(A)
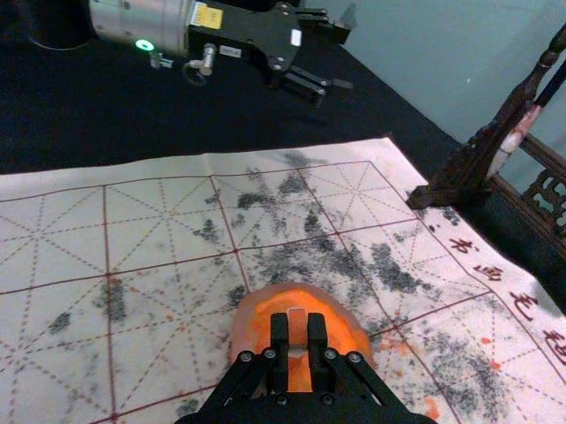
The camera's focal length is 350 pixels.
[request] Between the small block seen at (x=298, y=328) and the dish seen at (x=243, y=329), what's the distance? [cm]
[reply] The vector from the small block seen at (x=298, y=328) to the dish seen at (x=243, y=329) has a length of 8.9 cm.
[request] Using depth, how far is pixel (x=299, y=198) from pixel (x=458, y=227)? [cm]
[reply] In the real scene, pixel (x=299, y=198) and pixel (x=458, y=227) are separated by 16.7 cm, point to point.
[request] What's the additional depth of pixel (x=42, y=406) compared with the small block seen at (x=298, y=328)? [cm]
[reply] From the viewpoint, pixel (x=42, y=406) is farther than the small block seen at (x=298, y=328) by approximately 4.1 cm.
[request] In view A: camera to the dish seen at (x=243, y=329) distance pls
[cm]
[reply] The estimated depth of the dish seen at (x=243, y=329) from the camera is 23.1 cm.
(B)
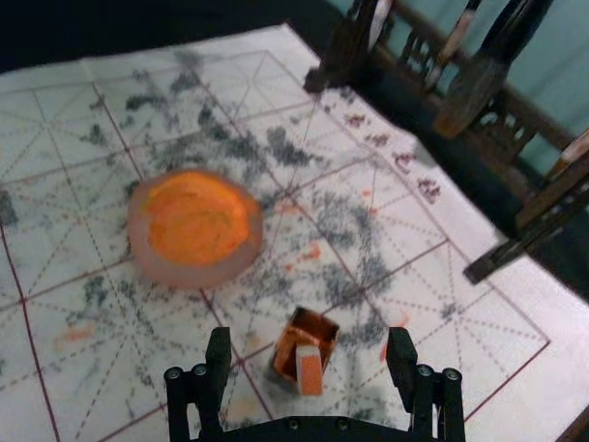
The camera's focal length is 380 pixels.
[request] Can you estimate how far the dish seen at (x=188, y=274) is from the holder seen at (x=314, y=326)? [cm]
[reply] The 3D distance between the holder seen at (x=314, y=326) and the dish seen at (x=188, y=274) comes to 9.3 cm.
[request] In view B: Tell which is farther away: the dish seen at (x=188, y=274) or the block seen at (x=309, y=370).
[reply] Between the dish seen at (x=188, y=274) and the block seen at (x=309, y=370), the object deeper in the scene is the dish.
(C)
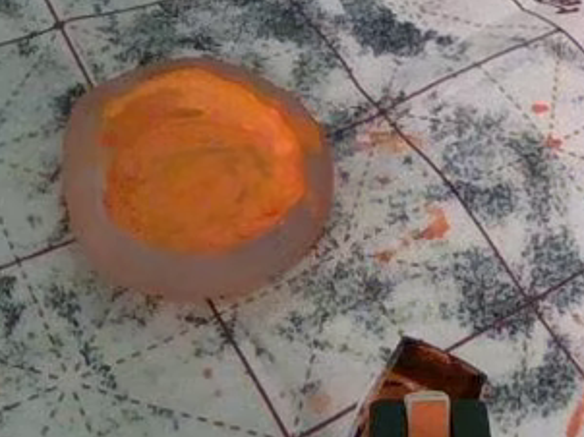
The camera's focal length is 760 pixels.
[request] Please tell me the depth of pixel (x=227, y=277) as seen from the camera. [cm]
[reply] The image puts pixel (x=227, y=277) at a depth of 25.9 cm.
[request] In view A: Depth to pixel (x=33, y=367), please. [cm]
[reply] Pixel (x=33, y=367) sits 20.7 cm from the camera.
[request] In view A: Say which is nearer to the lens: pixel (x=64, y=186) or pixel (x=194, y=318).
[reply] For pixel (x=64, y=186) versus pixel (x=194, y=318), closer to the camera is pixel (x=194, y=318).
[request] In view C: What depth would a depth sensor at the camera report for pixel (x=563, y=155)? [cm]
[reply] Looking through the camera, pixel (x=563, y=155) is about 29.9 cm away.
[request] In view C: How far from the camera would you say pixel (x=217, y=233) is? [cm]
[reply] Pixel (x=217, y=233) appears at a camera distance of 26.3 cm.
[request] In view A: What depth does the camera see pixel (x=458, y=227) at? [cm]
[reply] Seen from the camera, pixel (x=458, y=227) lies at a depth of 35.7 cm.
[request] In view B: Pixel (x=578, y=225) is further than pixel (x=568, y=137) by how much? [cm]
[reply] Measured from the camera, pixel (x=578, y=225) sits behind pixel (x=568, y=137) by 10.3 cm.
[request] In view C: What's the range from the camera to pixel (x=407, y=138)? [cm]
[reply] Measured from the camera, pixel (x=407, y=138) is 30.3 cm away.
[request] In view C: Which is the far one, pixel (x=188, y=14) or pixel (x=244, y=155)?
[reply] Of pixel (x=188, y=14) and pixel (x=244, y=155), the one with the larger depth is pixel (x=188, y=14).
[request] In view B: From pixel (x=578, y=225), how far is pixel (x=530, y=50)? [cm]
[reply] Going straight from pixel (x=578, y=225) to pixel (x=530, y=50) covers 17.3 cm.
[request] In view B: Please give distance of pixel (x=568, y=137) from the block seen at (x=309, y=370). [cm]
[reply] A straight line from pixel (x=568, y=137) to the block seen at (x=309, y=370) would be 22.5 cm long.
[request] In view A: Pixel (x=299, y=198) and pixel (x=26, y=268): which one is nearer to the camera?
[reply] Of pixel (x=26, y=268) and pixel (x=299, y=198), the one nearer the lens is pixel (x=26, y=268).
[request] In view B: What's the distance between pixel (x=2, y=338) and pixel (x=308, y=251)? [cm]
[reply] A string stretched from pixel (x=2, y=338) to pixel (x=308, y=251) would measure 19.6 cm.
